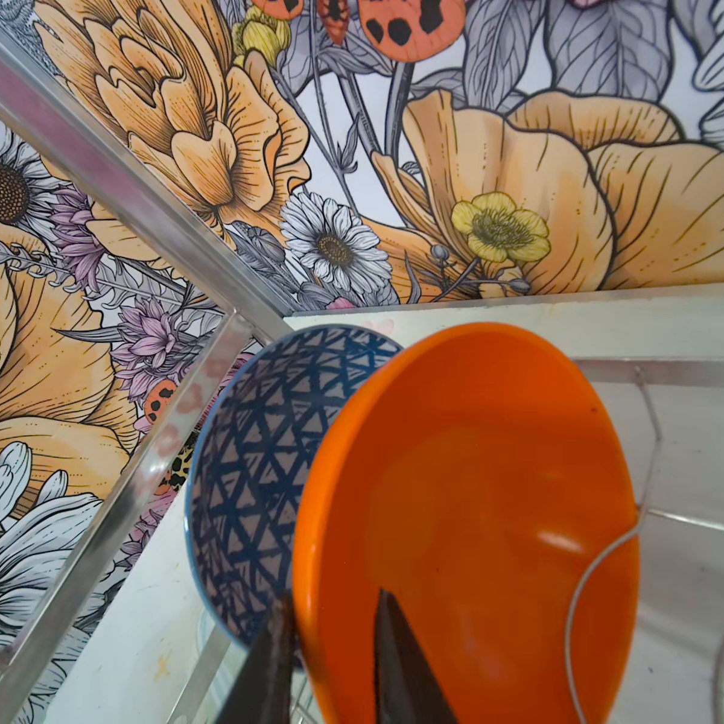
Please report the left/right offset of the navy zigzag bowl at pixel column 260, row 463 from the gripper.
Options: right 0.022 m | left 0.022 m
left 0.022 m
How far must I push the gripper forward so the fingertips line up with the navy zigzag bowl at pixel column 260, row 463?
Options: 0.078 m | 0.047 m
0.047 m
